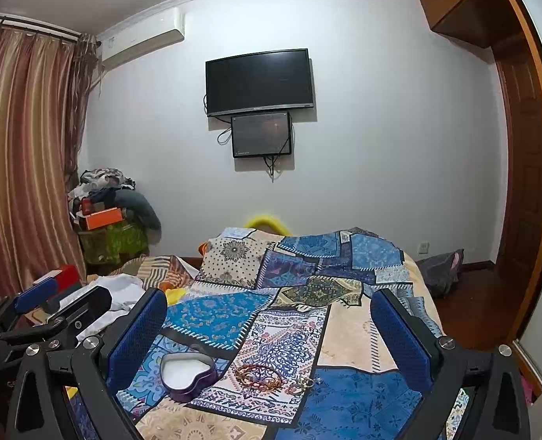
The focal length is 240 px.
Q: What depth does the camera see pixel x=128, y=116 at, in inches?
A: I'd say 65.9 inches.
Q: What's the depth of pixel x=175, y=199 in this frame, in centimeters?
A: Pixel x=175, y=199 sits about 178.8 centimeters away.
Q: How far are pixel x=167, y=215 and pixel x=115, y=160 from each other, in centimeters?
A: Close to 72.7 centimeters.
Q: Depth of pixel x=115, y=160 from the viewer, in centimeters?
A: The depth is 177.7 centimeters.
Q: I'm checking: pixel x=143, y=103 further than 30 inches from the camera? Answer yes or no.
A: yes
